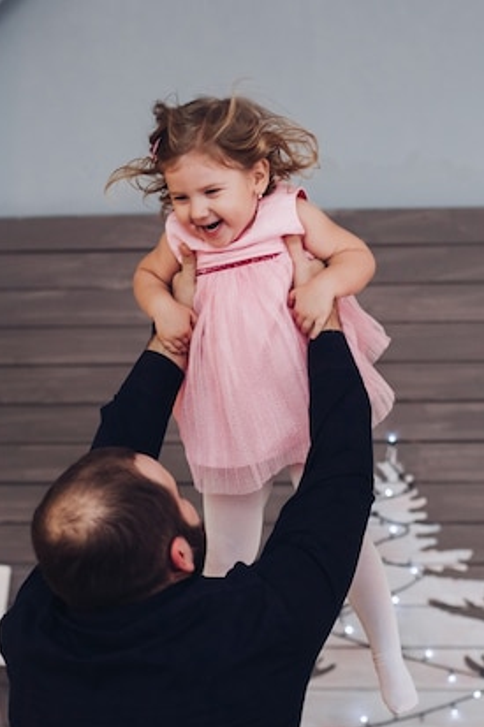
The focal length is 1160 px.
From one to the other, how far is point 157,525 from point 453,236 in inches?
81.2

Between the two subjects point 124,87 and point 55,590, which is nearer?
point 55,590

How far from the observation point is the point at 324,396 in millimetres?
1499

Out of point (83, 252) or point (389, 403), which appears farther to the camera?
point (83, 252)

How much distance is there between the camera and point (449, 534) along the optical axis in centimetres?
308

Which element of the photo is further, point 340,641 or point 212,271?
point 340,641

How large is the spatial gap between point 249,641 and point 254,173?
0.73 m

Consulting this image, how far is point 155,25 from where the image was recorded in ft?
11.3

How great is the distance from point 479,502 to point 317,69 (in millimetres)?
1326

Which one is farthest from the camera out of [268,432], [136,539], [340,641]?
[340,641]

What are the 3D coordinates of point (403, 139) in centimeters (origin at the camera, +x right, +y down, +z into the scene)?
(47, -64, 333)

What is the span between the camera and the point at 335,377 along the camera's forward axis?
151 centimetres

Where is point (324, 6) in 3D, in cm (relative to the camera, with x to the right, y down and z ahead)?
(24, -104, 339)

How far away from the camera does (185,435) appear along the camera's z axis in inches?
71.5

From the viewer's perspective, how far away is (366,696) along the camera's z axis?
3.01 metres

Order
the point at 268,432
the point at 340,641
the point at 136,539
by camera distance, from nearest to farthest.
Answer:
the point at 136,539
the point at 268,432
the point at 340,641

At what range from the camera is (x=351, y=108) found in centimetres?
335

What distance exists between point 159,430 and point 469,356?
5.49ft

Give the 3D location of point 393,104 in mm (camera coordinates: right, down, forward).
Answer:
(437, -745, 3341)

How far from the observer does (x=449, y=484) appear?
310 centimetres

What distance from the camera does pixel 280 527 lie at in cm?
145

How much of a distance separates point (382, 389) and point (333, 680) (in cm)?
142

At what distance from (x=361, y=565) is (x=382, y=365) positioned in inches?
53.2
